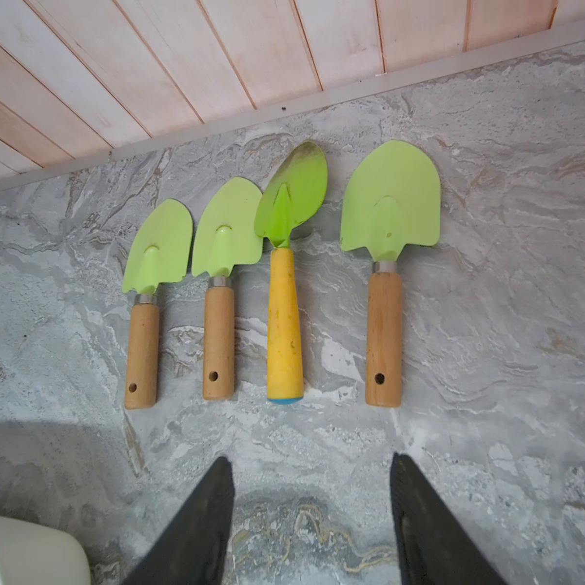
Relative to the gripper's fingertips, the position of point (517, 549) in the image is lower.
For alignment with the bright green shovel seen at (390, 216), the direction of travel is right.
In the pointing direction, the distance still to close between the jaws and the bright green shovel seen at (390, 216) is 17 cm.
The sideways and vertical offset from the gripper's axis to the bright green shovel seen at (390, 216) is 5 cm right and 3 cm up.
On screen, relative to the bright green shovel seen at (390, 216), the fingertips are lower.
